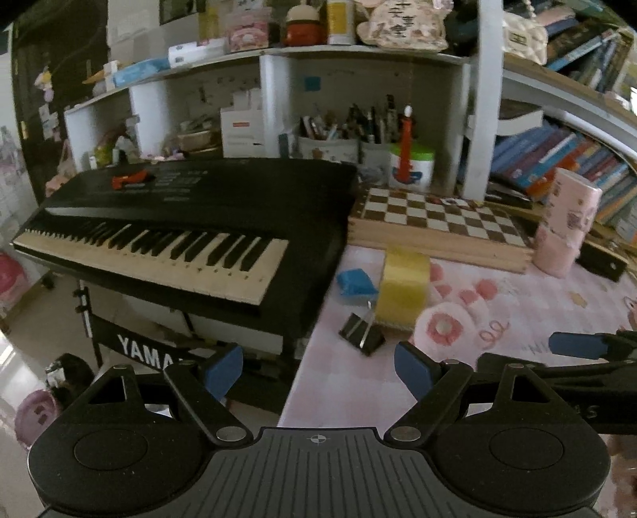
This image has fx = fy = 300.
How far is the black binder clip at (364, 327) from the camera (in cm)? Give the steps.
Physical size: about 4.3 cm
Edges: (351, 314), (381, 344)
Apparent size = sqrt((381 - 351)^2 + (344 - 314)^2) = 42 px
Distance from the camera = focal length * physical size / apparent size = 300 * 4.3 / 42 = 30.7 cm
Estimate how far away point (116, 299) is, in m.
1.105
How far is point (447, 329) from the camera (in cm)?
23.0
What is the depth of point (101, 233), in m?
0.460
